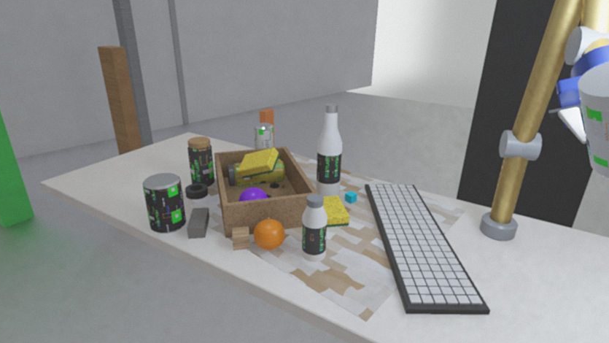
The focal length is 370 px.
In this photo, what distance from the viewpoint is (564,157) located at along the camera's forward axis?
171.2 centimetres

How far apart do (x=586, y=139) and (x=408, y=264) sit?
35.9 cm

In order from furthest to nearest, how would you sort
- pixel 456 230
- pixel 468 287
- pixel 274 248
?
1. pixel 456 230
2. pixel 274 248
3. pixel 468 287

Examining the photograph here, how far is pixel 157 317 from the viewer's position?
1501 millimetres

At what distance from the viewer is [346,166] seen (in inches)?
115.57

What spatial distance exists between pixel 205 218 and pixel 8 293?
1.443 metres

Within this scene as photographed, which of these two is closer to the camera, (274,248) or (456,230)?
(274,248)

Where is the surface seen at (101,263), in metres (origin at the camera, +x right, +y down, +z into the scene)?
(-1.004, 0.452, 1.807)

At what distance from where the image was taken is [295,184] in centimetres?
93.1

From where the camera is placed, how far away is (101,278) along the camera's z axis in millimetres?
1707

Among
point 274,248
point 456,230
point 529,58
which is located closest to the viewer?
point 274,248

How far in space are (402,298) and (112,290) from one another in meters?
1.490

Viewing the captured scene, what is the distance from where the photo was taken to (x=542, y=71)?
0.600m

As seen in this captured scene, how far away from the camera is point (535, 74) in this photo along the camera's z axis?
61.1cm

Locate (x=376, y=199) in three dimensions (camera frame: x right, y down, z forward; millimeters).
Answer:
(173, 67, 877)

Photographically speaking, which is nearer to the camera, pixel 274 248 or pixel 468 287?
pixel 468 287

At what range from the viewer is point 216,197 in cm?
91.2

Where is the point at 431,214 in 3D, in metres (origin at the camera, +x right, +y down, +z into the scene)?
(0.285, 0.097, 0.821)

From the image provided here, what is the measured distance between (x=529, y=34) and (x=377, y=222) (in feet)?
4.528

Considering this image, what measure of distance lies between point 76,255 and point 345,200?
162.5 cm

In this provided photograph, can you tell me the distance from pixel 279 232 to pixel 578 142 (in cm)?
163.3

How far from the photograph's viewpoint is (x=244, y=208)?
2.418 feet
